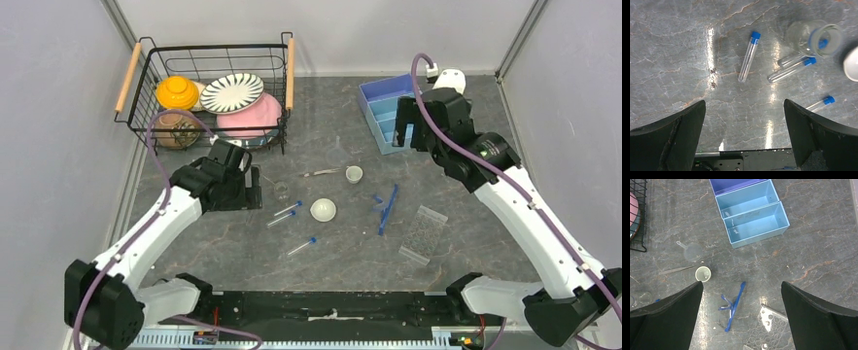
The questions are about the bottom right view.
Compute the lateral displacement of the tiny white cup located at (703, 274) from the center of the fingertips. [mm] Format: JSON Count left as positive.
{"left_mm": 117}
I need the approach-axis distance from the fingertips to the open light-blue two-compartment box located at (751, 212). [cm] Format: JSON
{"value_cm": 29}
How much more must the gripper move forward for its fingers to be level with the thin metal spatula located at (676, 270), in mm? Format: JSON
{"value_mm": 193}
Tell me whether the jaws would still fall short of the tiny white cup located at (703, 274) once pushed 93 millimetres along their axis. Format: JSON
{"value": true}
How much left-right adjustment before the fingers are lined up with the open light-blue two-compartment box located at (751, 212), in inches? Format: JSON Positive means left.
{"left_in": -1}
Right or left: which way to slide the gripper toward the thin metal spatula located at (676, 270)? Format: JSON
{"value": "left"}
